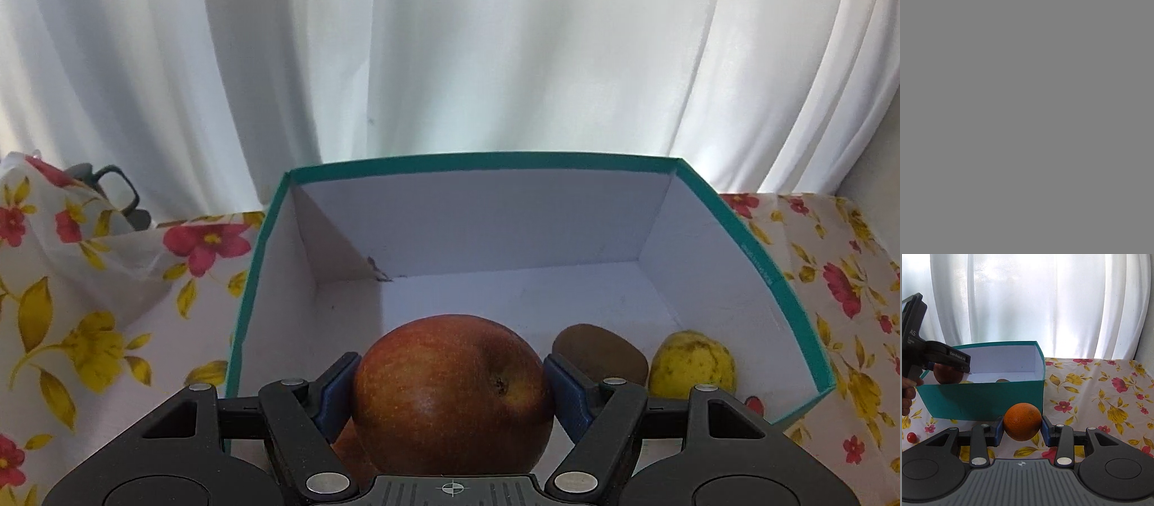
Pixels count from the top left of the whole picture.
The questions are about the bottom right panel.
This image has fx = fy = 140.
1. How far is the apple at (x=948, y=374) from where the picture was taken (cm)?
23.9cm
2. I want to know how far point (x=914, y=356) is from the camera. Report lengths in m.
0.140m
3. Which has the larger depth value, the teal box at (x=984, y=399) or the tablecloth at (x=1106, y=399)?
the tablecloth
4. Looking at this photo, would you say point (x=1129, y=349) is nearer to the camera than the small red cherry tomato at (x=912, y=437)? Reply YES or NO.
NO
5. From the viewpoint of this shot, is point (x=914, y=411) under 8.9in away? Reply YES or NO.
NO
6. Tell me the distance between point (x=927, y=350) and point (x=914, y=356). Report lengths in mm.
20mm
